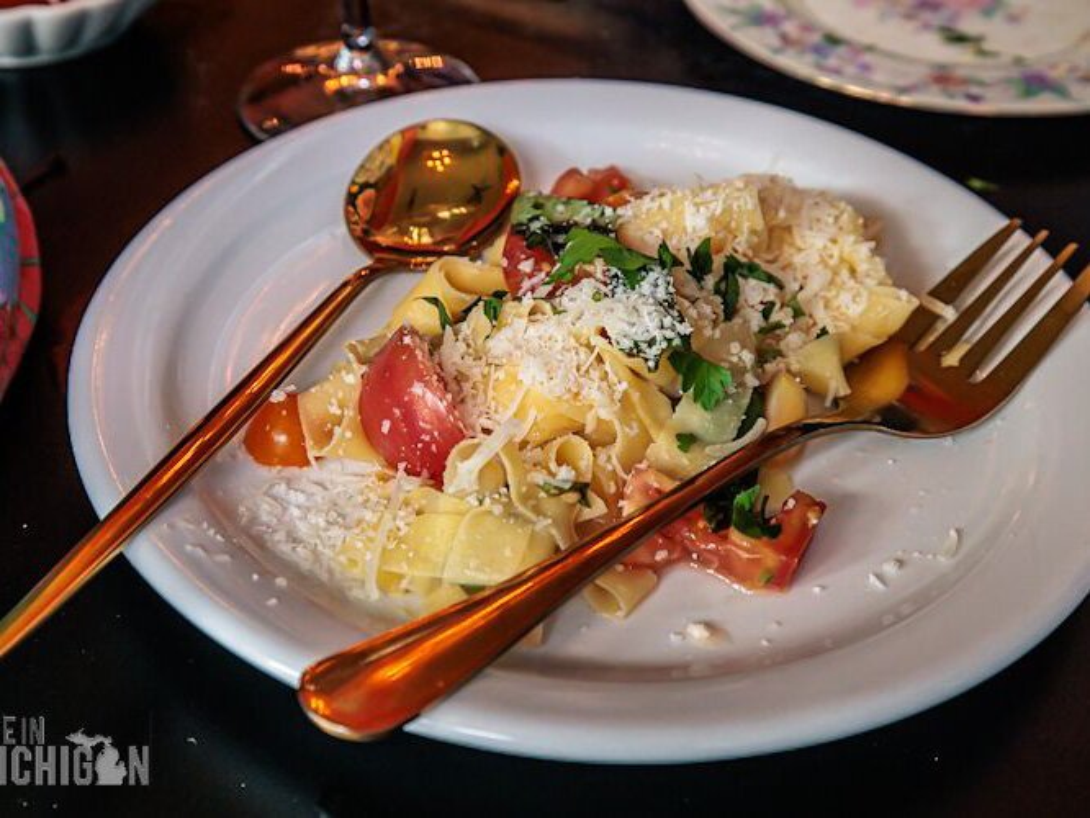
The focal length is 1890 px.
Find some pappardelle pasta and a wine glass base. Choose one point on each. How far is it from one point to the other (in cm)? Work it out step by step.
Pappardelle pasta: at (590, 388), depth ≈ 40.0 cm
Wine glass base: at (339, 82), depth ≈ 56.3 cm
Gap in the image plane ≈ 11.7 cm
Depth gap = 56.3 - 40.0 = 16.3 cm
Distance = sqrt(gap in the image plane^2 + depth gap^2) = sqrt(11.7^2 + 16.3^2) = 20.1 cm
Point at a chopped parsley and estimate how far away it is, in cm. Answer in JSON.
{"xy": [601, 249], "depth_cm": 41.5}
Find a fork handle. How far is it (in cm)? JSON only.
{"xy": [495, 615], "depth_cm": 34.4}
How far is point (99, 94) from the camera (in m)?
0.559
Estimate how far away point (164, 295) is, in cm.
43.2
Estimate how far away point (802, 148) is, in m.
0.489
